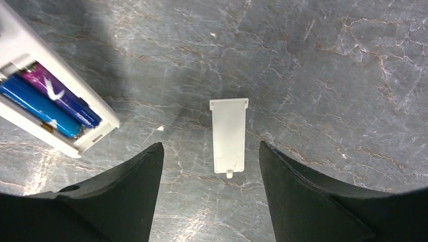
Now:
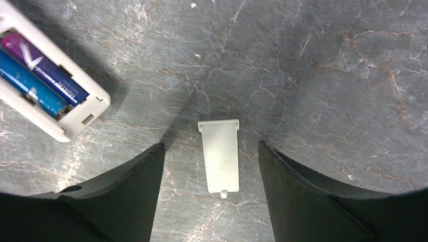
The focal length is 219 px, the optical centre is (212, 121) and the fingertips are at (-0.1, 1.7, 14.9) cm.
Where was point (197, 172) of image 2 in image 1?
[205, 152]
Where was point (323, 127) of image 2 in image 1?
[322, 107]
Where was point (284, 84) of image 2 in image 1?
[290, 65]
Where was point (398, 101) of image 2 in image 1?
[385, 83]
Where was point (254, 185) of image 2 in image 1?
[258, 165]
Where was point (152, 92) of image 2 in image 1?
[167, 69]
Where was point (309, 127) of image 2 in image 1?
[310, 107]
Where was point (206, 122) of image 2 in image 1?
[217, 100]
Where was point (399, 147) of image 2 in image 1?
[386, 127]
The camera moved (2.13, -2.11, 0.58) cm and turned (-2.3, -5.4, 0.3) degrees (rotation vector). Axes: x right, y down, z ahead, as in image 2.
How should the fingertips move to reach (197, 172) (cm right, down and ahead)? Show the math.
Match in image 1: (205, 152)
Lens distortion: small
Corrected for the turn = (205, 152) rotated by (2.3, 5.4, -0.3) degrees = (226, 143)
Shift in x = 226 − 197 = 29 px
Pixels from centre = 226 − 212 = 14 px
Depth = (focal length × move right − pixels from centre × move ahead) ÷ shift = (219 × 2.13 − 14 × 0.58) ÷ 29 = (466.47 − 8.12) ÷ 29 = 458.35 ÷ 29 = 15.8 cm
Right of the camera = (x − centre x) × depth ÷ focal length = (197 − 212) × 15.8 ÷ 219 = -1.1 cm
Down from the camera = (y − centre y) × depth ÷ focal length = (172 − 121) × 15.8 ÷ 219 = 3.7 cm
Offset = (right, down, depth) − fingertips = (-1.1, 3.7, 15.8) − (-0.1, 1.7, 14.9) = (-1.0, 2.0, 0.9) cm
Would the fingertips close on that exact spot? no
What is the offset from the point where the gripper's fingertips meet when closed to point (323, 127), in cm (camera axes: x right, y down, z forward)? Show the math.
Match in image 1: (322, 107)
Lens distortion: small
Corrected for the turn = (322, 107) rotated by (2.3, 5.4, -0.3) degrees = (350, 96)
Shift in y = 96 − 127 = -31 px
Pixels from centre = 96 − 121 = -25 px
Depth = (focal length × move down − pixels from centre × move ahead) ÷ shift = (219 × (-2.11) − (-25) × 0.58) ÷ (-31) = (-462.09 − (-14.5)) ÷ (-31) = -447.59 ÷ (-31) = 14.4 cm
Right of the camera = (x − centre x) × depth ÷ focal length = (323 − 212) × 14.4 ÷ 219 = 7.3 cm
Down from the camera = (y − centre y) × depth ÷ focal length = (127 − 121) × 14.4 ÷ 219 = 0.4 cm
Offset = (right, down, depth) − fingertips = (7.3, 0.4, 14.4) − (-0.1, 1.7, 14.9) = (7.4, -1.3, -0.5) cm
Would the fingertips close on that exact spot? no
